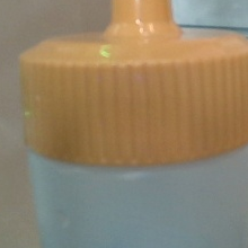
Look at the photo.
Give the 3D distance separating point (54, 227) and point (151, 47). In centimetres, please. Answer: Point (54, 227) and point (151, 47) are 4.7 cm apart.
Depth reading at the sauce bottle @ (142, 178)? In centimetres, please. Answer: The sauce bottle @ (142, 178) has a depth from the camera of 9.6 cm.
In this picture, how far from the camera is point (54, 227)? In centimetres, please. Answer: The camera is separated from point (54, 227) by 10.7 cm.
